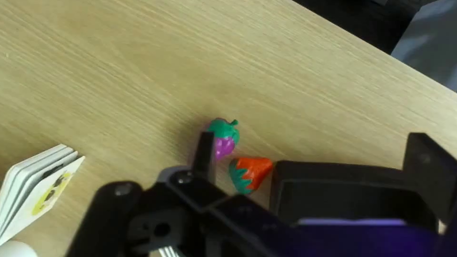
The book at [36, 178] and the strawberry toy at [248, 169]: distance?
about 21.6 cm
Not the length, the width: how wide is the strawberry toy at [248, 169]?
about 4.3 cm
